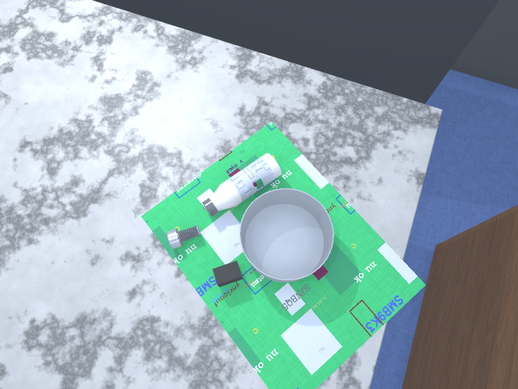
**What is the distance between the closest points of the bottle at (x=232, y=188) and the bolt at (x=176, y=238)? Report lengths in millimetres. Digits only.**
28

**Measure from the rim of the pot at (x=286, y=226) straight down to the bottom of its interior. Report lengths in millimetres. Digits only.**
61

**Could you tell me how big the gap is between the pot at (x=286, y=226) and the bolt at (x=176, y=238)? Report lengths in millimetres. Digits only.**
72

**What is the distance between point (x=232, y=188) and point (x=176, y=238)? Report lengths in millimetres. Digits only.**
123

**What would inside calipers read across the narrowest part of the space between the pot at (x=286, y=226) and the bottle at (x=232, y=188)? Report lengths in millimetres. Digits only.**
24

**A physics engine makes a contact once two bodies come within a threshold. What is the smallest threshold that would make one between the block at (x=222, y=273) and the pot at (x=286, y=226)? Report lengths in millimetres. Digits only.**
16

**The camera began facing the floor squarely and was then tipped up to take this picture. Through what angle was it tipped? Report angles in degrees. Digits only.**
20

